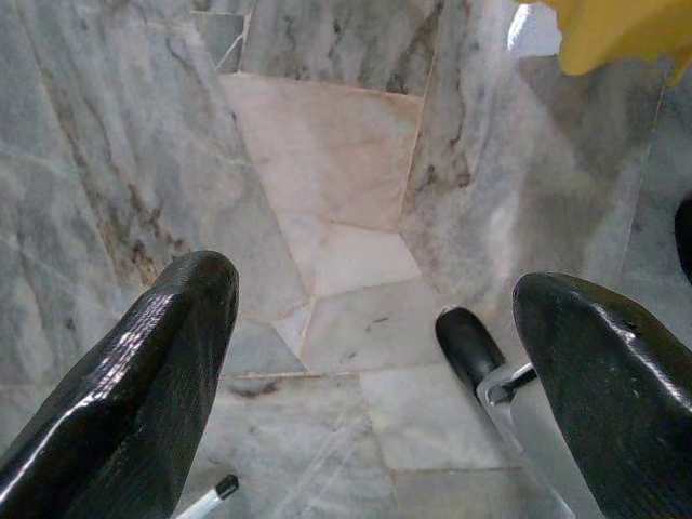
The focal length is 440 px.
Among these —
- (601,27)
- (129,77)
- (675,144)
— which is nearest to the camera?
(601,27)

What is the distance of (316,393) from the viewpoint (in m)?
0.680

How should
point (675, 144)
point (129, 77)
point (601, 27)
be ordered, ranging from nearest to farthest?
1. point (601, 27)
2. point (675, 144)
3. point (129, 77)

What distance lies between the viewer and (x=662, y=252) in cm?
58.7

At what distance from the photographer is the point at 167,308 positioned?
7.0 cm

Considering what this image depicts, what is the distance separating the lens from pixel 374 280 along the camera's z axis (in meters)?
0.659

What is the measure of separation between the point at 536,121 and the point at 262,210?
426mm

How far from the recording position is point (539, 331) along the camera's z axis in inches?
3.67

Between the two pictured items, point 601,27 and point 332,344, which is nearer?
point 601,27

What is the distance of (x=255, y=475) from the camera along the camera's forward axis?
701mm

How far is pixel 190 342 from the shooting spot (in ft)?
0.238

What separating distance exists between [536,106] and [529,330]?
0.608 meters

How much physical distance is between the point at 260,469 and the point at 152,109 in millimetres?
619

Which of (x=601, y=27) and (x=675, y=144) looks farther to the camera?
(x=675, y=144)

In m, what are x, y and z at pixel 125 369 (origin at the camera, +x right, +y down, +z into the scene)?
(-0.031, 0.015, 0.060)

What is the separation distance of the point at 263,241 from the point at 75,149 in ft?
1.279

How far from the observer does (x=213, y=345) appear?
0.279ft

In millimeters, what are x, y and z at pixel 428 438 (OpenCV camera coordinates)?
(118, 266, 649)

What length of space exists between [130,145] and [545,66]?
66.6 centimetres

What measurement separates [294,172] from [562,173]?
0.391m

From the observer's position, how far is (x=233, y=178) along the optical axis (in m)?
0.700

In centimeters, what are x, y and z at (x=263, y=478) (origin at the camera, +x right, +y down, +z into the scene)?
(-13.9, 35.2, 69.9)
